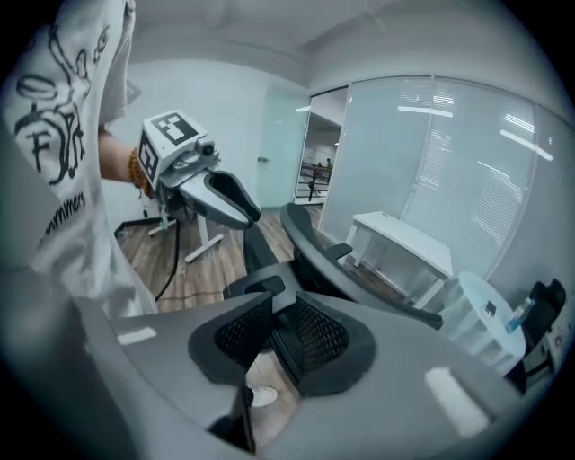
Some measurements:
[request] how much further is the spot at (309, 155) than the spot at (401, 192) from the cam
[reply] About 6.4 feet.
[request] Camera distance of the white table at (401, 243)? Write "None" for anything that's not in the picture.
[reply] About 2.7 feet.
